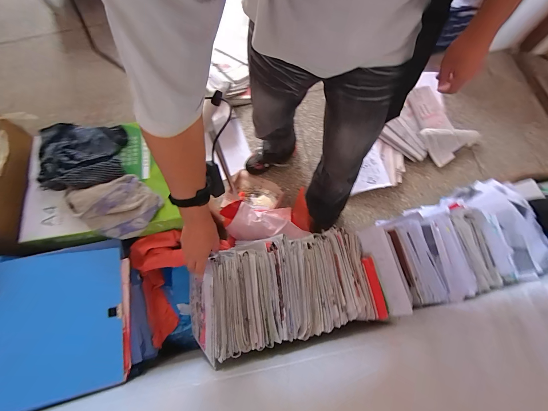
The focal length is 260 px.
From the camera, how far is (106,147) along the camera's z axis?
714 mm

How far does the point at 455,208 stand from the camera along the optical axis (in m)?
0.792

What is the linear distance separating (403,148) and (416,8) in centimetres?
91.5

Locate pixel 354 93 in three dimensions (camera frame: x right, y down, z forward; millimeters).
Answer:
(172, -239, 547)

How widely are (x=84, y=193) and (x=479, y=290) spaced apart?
1.079 metres

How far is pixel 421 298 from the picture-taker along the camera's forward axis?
71.8 centimetres

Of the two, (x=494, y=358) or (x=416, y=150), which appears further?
(x=416, y=150)

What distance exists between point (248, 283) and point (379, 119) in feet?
1.571

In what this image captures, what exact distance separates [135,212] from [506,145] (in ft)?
5.367

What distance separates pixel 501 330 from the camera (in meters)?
0.652

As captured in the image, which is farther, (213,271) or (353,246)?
(353,246)

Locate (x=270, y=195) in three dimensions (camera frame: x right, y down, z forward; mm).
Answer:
(-16, -48, 1220)

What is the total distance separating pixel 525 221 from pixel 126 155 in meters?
1.264

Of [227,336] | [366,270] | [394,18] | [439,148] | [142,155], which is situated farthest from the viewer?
[439,148]

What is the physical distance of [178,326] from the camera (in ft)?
2.591

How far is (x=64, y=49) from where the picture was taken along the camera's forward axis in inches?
65.48

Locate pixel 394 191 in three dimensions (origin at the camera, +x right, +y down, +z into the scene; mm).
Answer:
(565, -64, 1194)

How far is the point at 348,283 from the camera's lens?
61.8cm

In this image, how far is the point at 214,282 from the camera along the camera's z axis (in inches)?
22.62

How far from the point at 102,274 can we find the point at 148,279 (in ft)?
0.418

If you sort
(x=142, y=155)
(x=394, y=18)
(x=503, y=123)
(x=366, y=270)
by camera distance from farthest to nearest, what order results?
(x=503, y=123) > (x=142, y=155) > (x=366, y=270) > (x=394, y=18)

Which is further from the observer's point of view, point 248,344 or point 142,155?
point 142,155

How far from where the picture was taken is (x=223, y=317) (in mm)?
564
